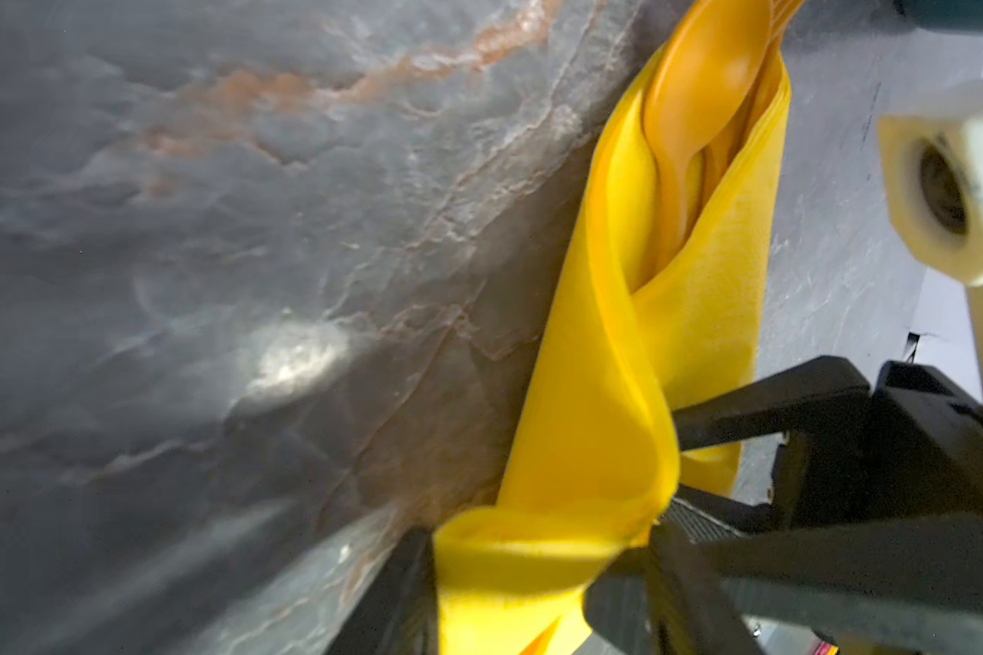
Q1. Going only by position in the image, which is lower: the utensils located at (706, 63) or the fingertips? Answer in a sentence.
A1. The fingertips are lower in the image.

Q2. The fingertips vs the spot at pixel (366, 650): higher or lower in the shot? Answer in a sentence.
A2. The fingertips are higher in the shot.

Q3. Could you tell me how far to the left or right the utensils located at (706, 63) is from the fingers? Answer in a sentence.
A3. That's 4.5 centimeters to the right.

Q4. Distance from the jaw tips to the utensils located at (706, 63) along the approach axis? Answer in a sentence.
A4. That'd be 7.6 centimeters.

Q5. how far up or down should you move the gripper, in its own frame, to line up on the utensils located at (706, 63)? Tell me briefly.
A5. Around 7.1 centimeters up, I think.

